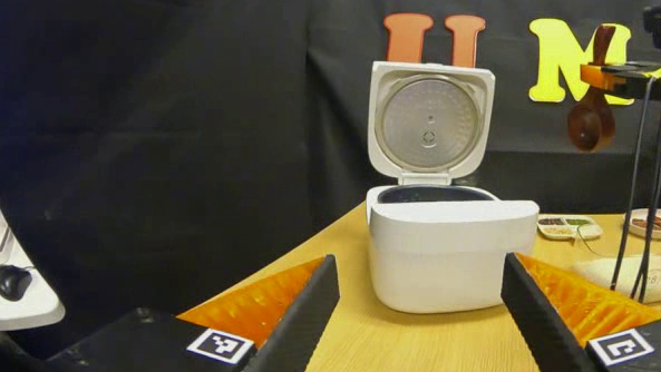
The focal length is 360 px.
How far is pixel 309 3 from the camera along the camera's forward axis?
113.0 centimetres

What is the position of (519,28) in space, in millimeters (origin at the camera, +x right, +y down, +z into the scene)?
(581, -552, 890)

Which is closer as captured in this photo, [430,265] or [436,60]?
[430,265]

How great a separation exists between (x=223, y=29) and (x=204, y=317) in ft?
3.183

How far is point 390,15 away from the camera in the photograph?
105.3 cm

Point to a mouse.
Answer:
[11,277]

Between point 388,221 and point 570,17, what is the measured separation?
100.1 centimetres

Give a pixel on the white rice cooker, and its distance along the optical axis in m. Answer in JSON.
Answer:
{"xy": [448, 245], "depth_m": 0.397}

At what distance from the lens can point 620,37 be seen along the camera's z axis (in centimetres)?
73.7

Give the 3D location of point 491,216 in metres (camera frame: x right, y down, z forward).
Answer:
(0.182, 0.047, 0.384)

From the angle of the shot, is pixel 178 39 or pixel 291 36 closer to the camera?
pixel 178 39

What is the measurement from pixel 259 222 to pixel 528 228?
899mm

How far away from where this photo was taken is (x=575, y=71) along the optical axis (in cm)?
83.9

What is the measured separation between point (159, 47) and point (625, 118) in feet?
4.361

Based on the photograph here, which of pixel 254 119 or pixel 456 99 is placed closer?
pixel 456 99

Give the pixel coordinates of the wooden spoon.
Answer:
(590, 120)

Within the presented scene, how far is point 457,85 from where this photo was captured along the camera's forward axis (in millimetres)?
574

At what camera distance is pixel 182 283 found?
93.4 cm

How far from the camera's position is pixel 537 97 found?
2.977 feet

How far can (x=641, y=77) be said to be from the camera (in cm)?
25.0
